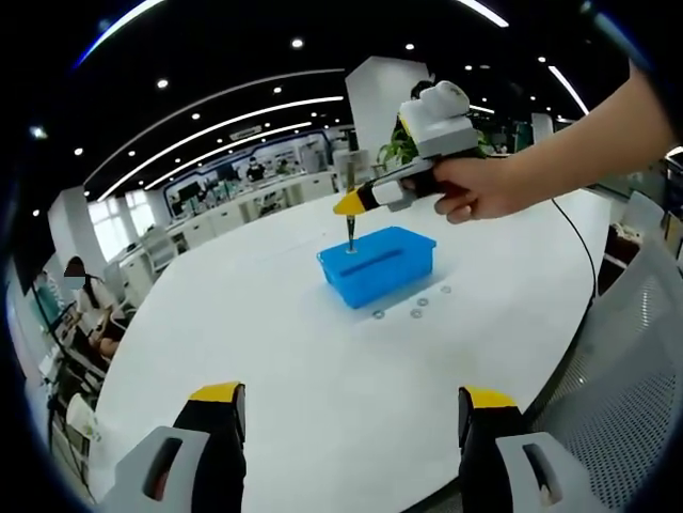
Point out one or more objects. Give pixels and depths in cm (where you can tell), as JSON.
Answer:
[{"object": "mesh chair", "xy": [629, 386]}, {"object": "tweezers", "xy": [350, 230]}, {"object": "container", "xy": [380, 266], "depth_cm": 31.1}]

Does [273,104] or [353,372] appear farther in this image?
[273,104]

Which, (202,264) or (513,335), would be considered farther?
(202,264)

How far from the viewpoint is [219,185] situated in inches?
173.41

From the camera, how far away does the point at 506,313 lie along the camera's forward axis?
0.25 metres

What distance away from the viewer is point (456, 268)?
360mm

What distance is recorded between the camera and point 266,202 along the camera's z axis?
4.15 m

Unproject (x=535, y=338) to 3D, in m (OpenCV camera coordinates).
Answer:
(0.221, 0.074, 0.203)

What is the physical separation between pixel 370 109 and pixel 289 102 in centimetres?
214.6

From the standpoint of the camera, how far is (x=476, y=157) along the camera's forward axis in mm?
181

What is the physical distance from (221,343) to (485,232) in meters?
0.58

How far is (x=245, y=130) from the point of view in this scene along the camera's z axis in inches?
164.29

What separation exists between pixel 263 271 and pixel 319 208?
0.49 meters

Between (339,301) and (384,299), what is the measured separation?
6.9cm

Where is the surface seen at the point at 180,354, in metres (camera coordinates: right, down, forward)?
(-0.304, 0.134, 0.291)

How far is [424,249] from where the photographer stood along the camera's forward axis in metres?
0.33

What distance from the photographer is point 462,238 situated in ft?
1.48

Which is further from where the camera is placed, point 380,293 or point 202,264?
point 202,264
